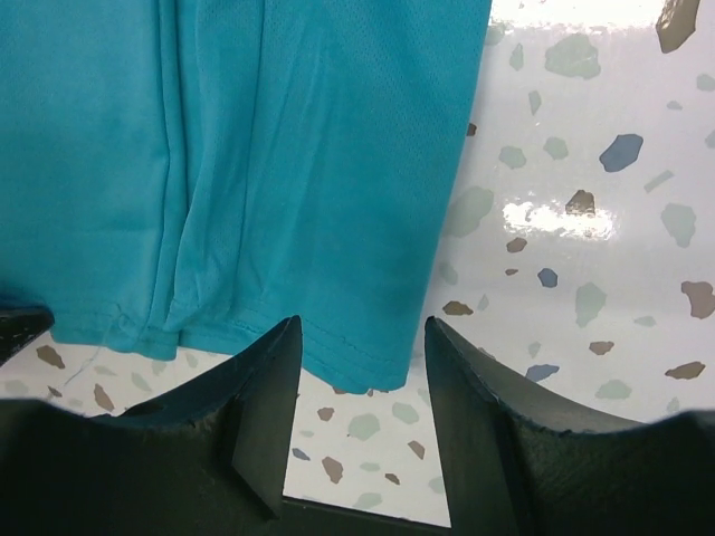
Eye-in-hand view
hmm, the teal shirt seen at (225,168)... left of my hand or right?
Answer:
left
If the hand keeps moving straight where it points, how far until the fingertips are level with the teal shirt, in centimeters?
Answer:
7
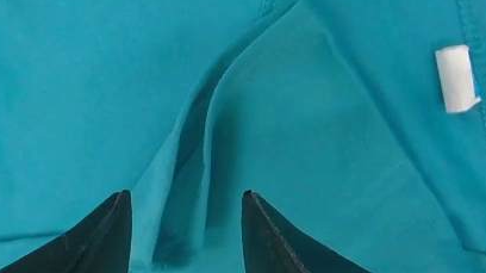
hmm, the teal cloth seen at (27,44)... left of my hand or right?
Answer:
left
If the hand keeps moving straight where it points, how far until the fingertips are level with the teal cloth, in centimeters?
Answer:
10
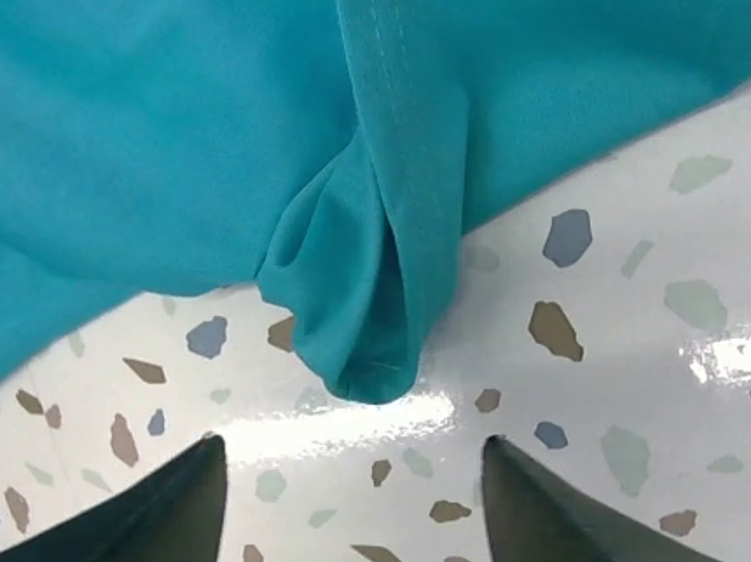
hmm, the teal cloth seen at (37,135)... left of my hand or right?
Answer:
left
If the hand keeps moving straight where it points, how far until the fingertips are level with the teal cloth, in centimeters?
Answer:
13
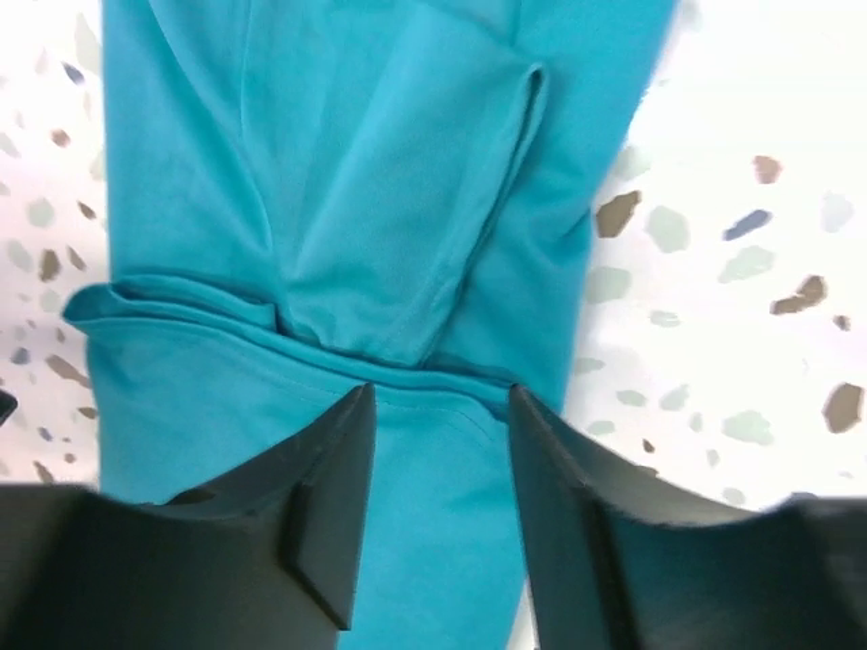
hmm, the teal cloth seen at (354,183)... left of my hand or right?
Answer:
left
If the hand keeps moving straight where it points, how far until the fingertips are level with the teal cloth, in centimeters?
Answer:
10
